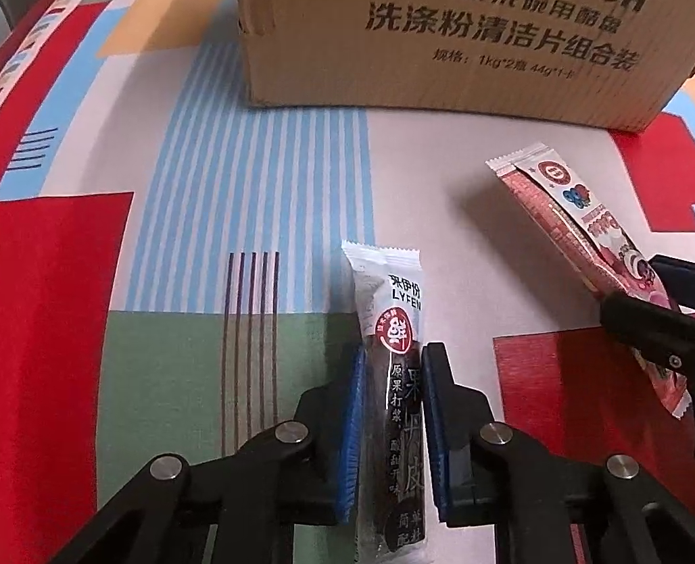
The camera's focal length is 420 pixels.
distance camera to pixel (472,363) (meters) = 0.14
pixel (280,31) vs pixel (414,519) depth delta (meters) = 0.05
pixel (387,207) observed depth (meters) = 0.17
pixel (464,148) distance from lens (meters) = 0.18
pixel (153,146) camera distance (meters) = 0.18
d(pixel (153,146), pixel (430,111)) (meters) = 0.14
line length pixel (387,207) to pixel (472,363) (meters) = 0.07
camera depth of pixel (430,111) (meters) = 0.19
